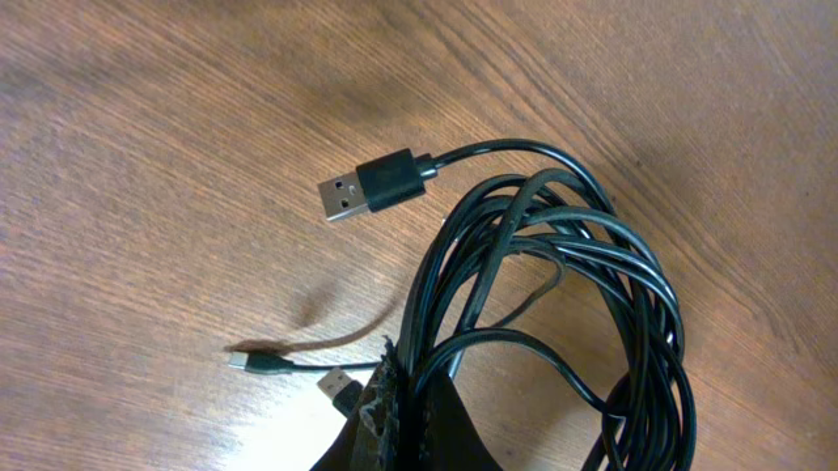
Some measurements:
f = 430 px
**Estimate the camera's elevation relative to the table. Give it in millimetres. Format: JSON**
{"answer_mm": 203}

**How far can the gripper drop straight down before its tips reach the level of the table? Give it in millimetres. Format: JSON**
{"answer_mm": 122}

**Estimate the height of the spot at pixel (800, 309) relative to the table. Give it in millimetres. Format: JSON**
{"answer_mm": 0}

